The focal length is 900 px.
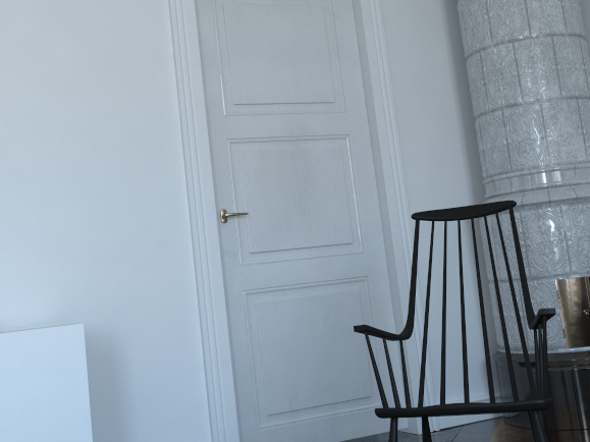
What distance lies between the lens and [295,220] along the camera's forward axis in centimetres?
437

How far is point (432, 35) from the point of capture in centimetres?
480

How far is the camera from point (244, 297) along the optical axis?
422cm

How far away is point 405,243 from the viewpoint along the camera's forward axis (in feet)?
14.9

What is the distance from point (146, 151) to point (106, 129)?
0.67 feet

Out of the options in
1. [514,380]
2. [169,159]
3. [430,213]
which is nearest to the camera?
[514,380]

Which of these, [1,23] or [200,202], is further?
[200,202]

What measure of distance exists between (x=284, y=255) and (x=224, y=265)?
0.32 meters

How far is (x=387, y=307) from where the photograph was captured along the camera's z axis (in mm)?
4551

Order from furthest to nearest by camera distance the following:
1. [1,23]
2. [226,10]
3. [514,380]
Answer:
[226,10], [1,23], [514,380]

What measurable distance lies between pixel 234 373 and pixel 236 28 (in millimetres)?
1646

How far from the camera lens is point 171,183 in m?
4.06

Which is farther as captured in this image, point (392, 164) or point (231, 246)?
point (392, 164)

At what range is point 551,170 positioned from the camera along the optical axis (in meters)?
4.28

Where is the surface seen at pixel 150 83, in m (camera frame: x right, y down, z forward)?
(-0.66, -0.63, 4.06)

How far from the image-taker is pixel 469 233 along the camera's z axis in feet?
15.6

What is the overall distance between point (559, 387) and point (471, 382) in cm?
56

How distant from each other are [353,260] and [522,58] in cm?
128

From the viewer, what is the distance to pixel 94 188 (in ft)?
12.8

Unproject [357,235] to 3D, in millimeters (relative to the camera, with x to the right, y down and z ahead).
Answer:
(309, 70, 4528)

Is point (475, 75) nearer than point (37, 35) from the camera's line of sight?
No

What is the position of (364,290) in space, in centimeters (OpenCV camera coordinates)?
(34, 34, 451)

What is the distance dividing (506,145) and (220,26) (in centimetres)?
151
